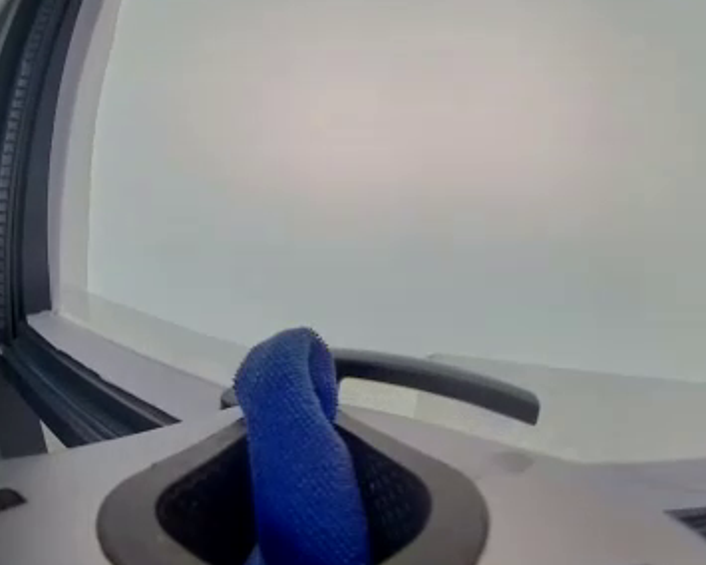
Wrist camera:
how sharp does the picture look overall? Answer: soft and a bit blurry
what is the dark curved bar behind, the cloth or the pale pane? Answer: the dark curved bar is behind the cloth.
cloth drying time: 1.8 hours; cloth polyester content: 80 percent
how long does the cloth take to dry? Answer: 1.8 hours
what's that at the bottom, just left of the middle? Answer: a blue cloth
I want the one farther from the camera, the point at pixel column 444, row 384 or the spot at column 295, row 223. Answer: the spot at column 295, row 223
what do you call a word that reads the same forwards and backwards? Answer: a word like that is called a palindrome.
